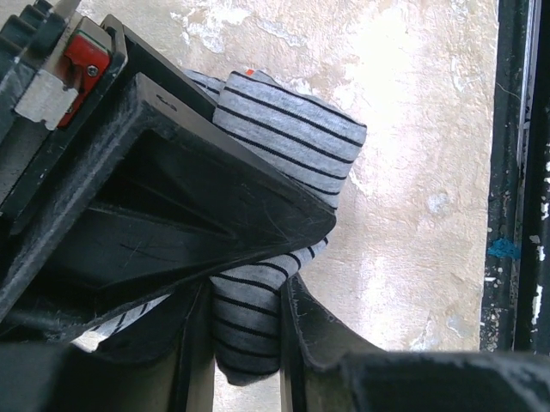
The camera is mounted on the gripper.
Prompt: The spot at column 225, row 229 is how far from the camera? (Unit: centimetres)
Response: 10.7 cm

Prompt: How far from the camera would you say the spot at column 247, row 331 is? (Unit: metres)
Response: 0.113 m

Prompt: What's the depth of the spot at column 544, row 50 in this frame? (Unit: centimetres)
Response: 16.1 cm

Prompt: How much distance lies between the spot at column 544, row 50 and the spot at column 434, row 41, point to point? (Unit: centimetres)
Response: 4.9 cm

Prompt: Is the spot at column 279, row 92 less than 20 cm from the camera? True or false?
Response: True

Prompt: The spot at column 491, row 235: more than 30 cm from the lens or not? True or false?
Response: False

